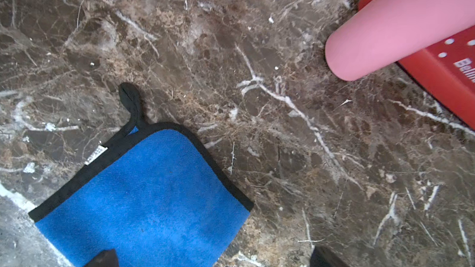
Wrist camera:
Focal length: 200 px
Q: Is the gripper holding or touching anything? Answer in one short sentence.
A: The gripper doesn't appear to be holding anything, with only its dark tips showing apart at the bottom edge.
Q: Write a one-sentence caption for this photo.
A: A blue cloth with black edging lies on a brown marbled surface, with pink and red objects in the top right corner.
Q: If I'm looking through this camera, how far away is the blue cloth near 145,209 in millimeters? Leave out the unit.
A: 193
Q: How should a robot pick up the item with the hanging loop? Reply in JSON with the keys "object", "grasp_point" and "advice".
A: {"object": "blue cloth with black trim", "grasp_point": "the black loop at its upper corner", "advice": "Pinch the loop or the trimmed edge near it, then lift slowly, since the fabric is soft and will droop."}
